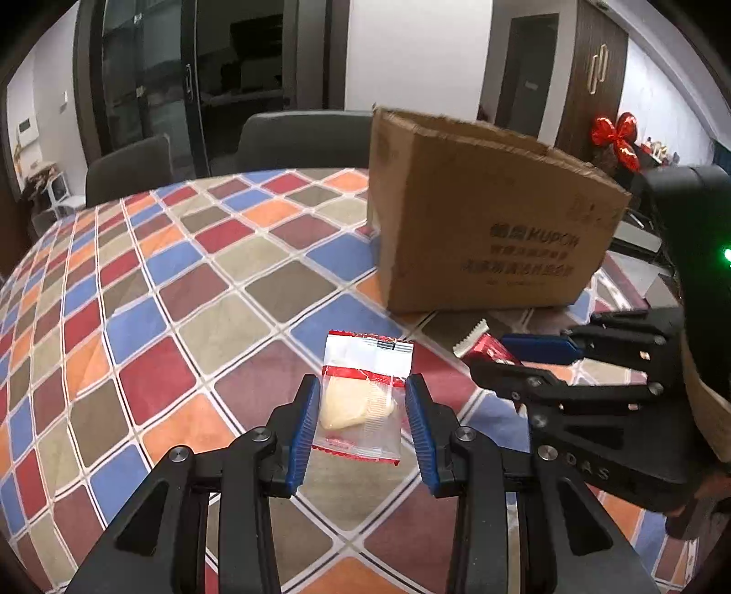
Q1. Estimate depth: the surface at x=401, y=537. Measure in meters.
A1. ~0.125 m

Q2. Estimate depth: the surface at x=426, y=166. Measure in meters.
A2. ~0.144 m

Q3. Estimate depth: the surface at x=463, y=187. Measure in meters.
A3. ~0.155 m

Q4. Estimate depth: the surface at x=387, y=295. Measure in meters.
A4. ~0.225 m

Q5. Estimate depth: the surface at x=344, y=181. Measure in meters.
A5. ~0.440 m

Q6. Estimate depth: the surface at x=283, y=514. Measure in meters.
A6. ~0.131 m

